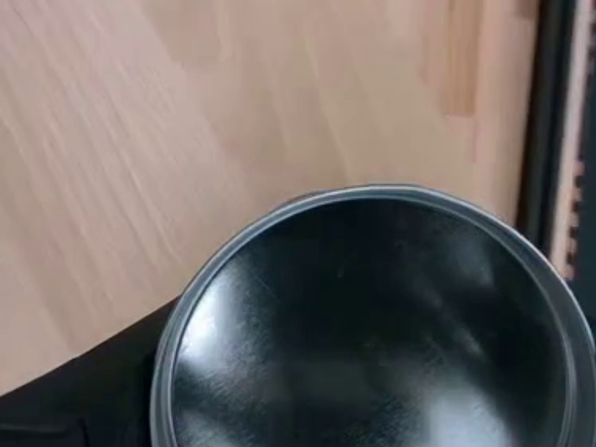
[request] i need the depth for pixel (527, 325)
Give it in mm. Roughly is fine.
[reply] Around 95 millimetres
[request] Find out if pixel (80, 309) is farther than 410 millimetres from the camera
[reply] No
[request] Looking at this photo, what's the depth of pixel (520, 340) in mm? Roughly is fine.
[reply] Around 95 millimetres
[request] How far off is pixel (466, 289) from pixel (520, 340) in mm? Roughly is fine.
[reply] Around 14 millimetres
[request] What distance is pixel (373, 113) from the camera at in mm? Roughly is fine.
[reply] Around 198 millimetres
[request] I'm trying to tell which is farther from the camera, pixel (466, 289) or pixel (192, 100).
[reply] Pixel (192, 100)
